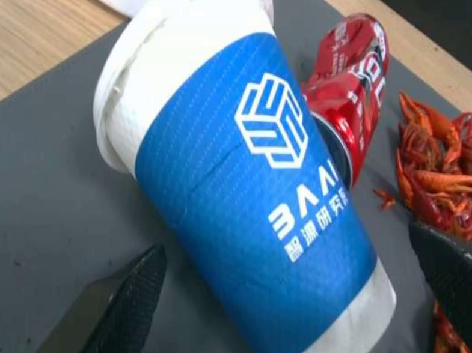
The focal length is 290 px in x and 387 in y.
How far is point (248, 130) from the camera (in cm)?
9.9
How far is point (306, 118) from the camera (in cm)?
11.3
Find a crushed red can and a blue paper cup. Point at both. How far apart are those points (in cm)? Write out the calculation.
Crushed red can: pixel (344, 89), depth ≈ 16.0 cm
Blue paper cup: pixel (200, 110), depth ≈ 9.7 cm
Difference across the image ≈ 7.0 cm
Depth difference = 16.0 - 9.7 = 6.3 cm
Straight-line distance = sqrt(difference across the image^2 + depth difference^2) = sqrt(7.0^2 + 6.3^2) = 9.4 cm
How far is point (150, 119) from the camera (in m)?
0.099
